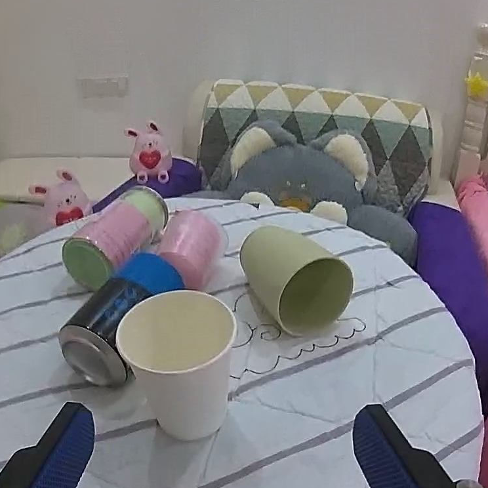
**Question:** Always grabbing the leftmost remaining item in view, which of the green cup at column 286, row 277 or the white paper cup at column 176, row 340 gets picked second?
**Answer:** the green cup

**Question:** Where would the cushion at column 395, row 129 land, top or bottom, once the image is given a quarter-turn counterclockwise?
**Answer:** top

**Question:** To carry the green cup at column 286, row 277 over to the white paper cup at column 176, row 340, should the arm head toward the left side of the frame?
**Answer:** yes

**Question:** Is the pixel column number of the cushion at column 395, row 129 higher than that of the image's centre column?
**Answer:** yes

